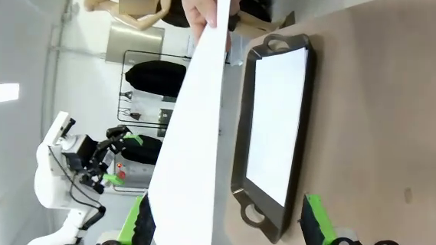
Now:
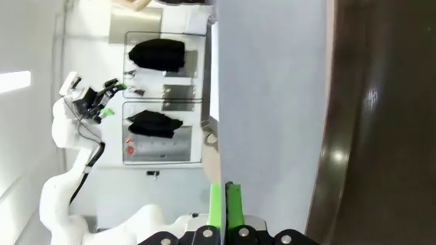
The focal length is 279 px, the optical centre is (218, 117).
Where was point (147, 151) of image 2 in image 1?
[139, 178]
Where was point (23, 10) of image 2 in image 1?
[16, 16]
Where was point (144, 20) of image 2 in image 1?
[144, 39]
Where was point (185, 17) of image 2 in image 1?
[188, 39]
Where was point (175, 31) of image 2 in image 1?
[176, 53]
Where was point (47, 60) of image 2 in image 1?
[39, 74]
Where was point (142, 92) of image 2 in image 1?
[138, 115]
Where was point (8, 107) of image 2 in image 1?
out of view
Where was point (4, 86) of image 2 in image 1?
out of view
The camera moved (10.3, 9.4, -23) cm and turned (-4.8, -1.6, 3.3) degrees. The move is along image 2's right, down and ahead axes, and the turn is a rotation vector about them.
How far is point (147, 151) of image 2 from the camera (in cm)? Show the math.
In image 1: (139, 178)
Lens distortion: small
With the camera's turn undone = (139, 178) rotated by (4.8, 1.6, -3.3) degrees = (151, 158)
Disparity in y = 158 - 151 = 7 px, too small to triangulate
Depth by eye: about 443.4 cm
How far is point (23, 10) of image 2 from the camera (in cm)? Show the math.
In image 1: (16, 16)
Lens distortion: too large to triangulate
Depth by eye: about 211.3 cm
